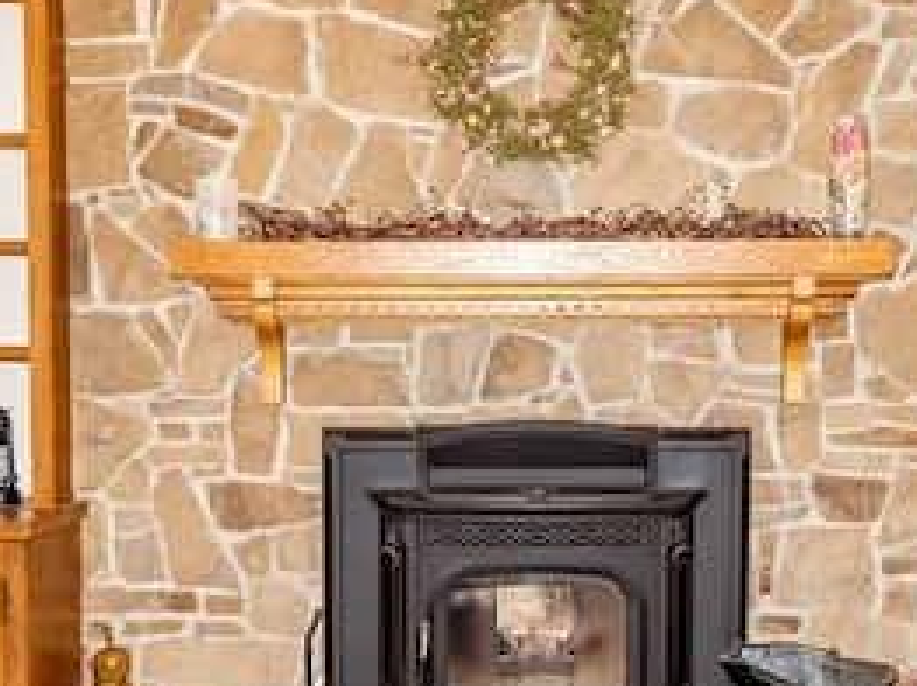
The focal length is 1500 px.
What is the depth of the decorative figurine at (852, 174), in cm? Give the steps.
Endpoints: (850, 112), (850, 236)
True span ≈ 30.7 cm
Span in the image = 236 - 112 = 124 px
Distance = focal length * true span / span in the image = 1500 * 30.7 / 124 = 371.4 cm
